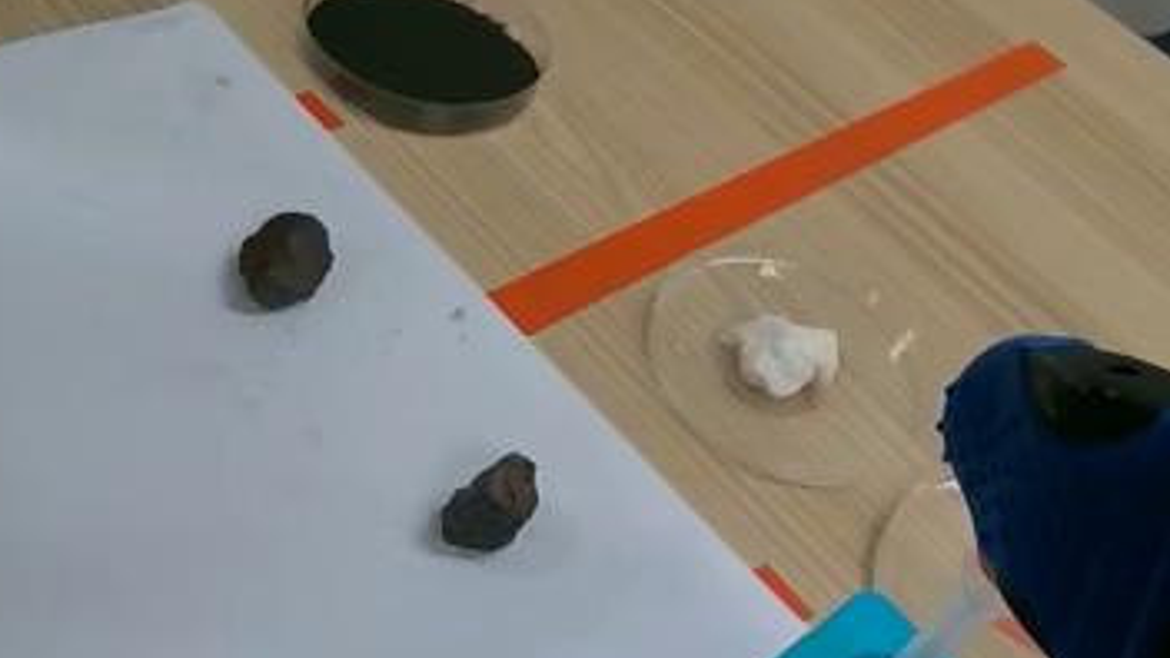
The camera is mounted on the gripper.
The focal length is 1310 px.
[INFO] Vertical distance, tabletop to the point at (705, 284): 0.0 cm
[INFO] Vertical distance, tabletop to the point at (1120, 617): 21.3 cm
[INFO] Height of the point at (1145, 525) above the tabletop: 22.1 cm
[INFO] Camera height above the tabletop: 28.6 cm
